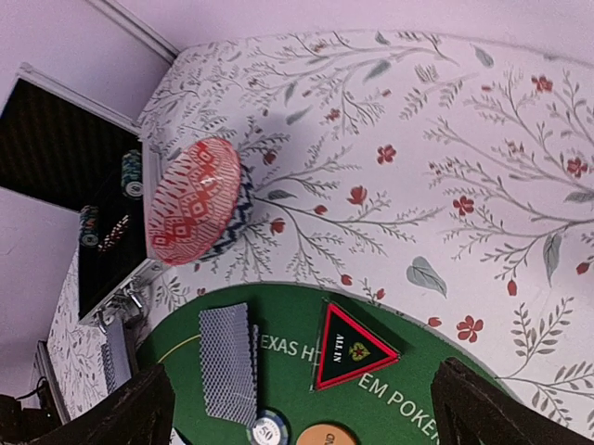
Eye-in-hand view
The z-distance from the camera to the point at (x=467, y=350) is 6.4 in.
From the look of it, the point at (x=63, y=129) is 13.5 in from the camera.
The point at (x=468, y=67) appears at a camera distance of 8.6 in.
A straight line from the point at (x=468, y=67) to the point at (x=421, y=424) would be 10.7 in long.
The segment joining the point at (x=467, y=350) and the point at (x=558, y=266) has a length of 3.1 in.
The vector from the point at (x=492, y=235) to the point at (x=37, y=290) has a length of 31.4 in.
In camera coordinates, the point at (x=558, y=266) has a depth of 5.8 in.
Measured from the camera, the point at (x=421, y=424) is 6.2 in away.
